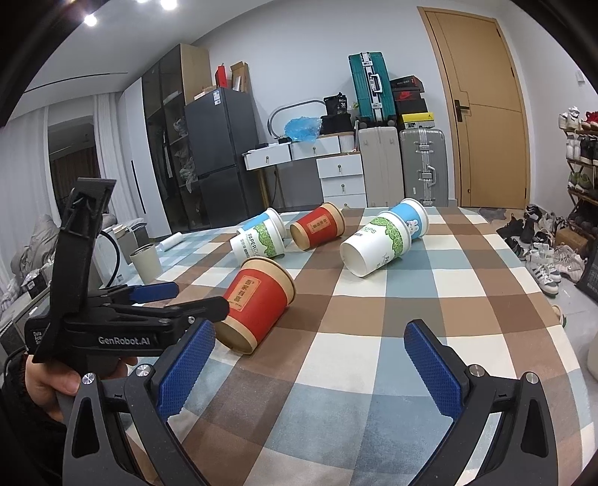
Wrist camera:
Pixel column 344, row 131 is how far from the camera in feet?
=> approximately 5.1 feet
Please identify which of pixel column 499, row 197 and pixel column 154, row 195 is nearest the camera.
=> pixel column 499, row 197
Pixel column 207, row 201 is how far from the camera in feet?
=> approximately 6.9 feet
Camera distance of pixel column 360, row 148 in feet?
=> approximately 5.0 feet
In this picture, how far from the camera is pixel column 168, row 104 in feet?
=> approximately 5.8 feet
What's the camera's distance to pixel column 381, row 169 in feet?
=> approximately 5.1 feet
